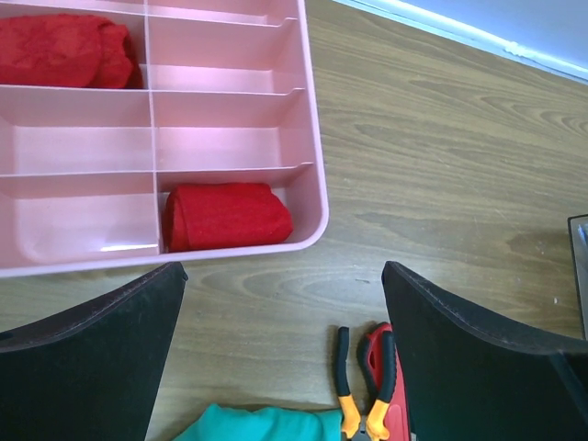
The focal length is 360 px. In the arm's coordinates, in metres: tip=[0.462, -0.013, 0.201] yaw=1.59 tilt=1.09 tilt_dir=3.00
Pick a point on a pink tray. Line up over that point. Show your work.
Pink tray: pixel (93, 158)
Where the gripper would land: (231, 283)
Gap right in the image ≈ -0.119 m
Gap up in the image ≈ 0.102 m
Image right, in the arm's axes = (cos(yaw), sin(yaw)) = (cos(1.59), sin(1.59)) = (-0.019, 1.000)
Image up, in the arm's axes = (-sin(yaw), cos(yaw)) = (-1.000, -0.019)
Move = gap right · image right + gap up · image up = -0.119 · (-0.019, 1.000) + 0.102 · (-1.000, -0.019) = (-0.100, -0.121) m
New position = tip + move = (0.462, -0.013) + (-0.100, -0.121) = (0.362, -0.134) m
Length of the move = √((-0.100)² + (-0.121)²) = 0.157 m
Already lined up (within 0.02 m)? 0.157 ≥ 0.02, so no
